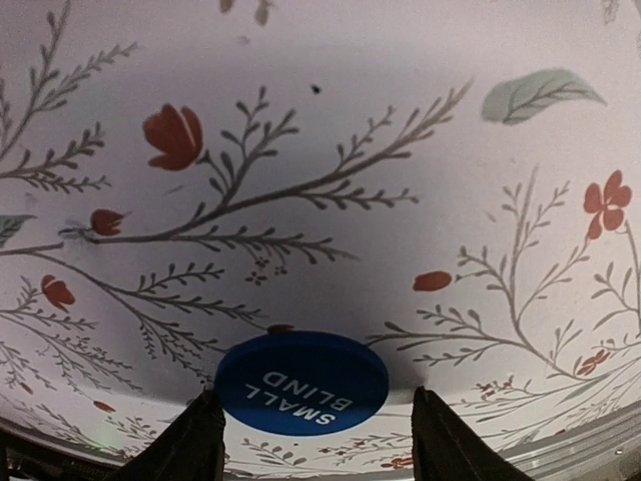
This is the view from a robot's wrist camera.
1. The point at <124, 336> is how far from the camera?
about 3.1 in
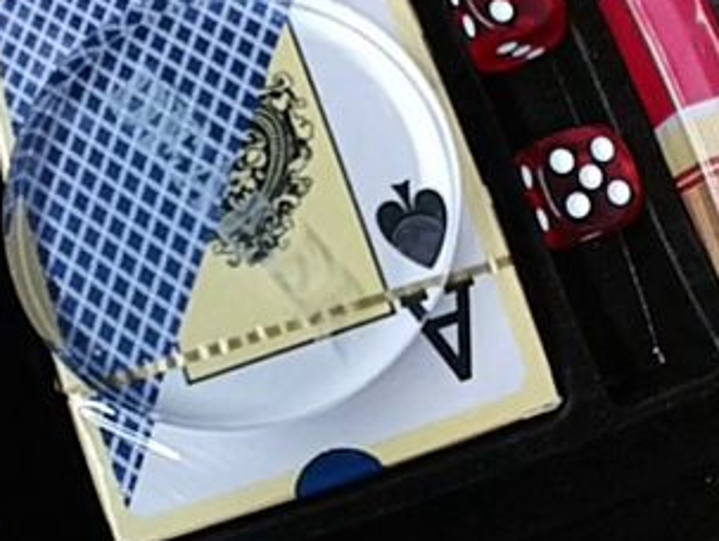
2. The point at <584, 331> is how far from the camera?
about 4.6 in
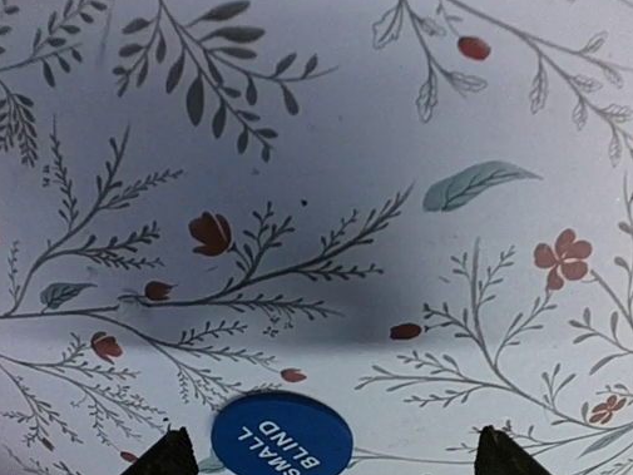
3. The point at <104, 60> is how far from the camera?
about 3.7 in
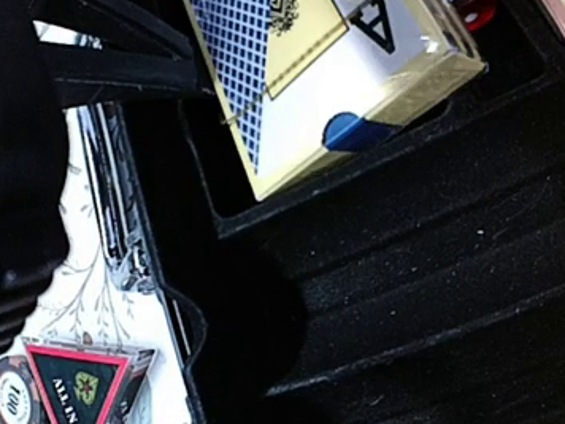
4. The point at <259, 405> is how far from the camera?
about 5.1 in
